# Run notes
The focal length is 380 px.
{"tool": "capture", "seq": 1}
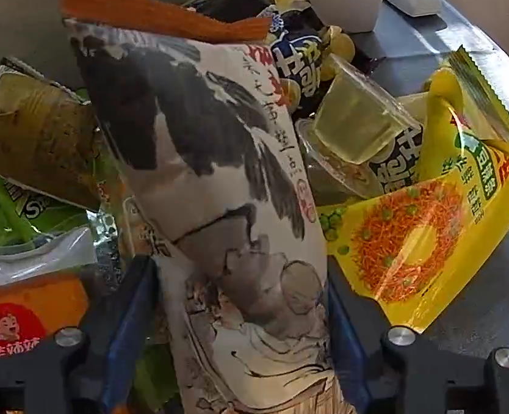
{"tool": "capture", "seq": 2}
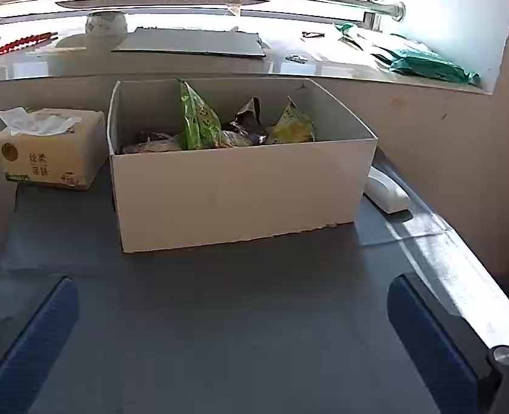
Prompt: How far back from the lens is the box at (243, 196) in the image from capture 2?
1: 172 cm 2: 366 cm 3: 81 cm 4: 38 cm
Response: 4

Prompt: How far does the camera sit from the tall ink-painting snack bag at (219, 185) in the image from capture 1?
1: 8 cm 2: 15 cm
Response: 1

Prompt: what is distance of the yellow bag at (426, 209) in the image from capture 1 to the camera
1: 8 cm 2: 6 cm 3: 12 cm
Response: 3

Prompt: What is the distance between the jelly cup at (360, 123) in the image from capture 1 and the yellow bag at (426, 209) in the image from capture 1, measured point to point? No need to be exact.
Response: 5 cm

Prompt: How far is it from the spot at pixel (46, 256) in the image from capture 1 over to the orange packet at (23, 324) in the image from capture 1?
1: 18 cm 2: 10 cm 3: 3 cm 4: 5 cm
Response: 3

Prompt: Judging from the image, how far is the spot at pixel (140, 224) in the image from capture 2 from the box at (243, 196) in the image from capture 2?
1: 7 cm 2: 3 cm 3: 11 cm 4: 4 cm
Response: 3

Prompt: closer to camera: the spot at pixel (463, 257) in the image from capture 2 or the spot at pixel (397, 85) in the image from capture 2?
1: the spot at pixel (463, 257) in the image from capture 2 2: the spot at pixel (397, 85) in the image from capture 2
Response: 1

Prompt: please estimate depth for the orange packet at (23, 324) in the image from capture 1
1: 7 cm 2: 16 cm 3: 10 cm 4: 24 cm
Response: 3

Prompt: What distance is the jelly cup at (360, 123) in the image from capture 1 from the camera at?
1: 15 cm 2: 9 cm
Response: 1

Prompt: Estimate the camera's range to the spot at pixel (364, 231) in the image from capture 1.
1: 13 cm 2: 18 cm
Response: 1

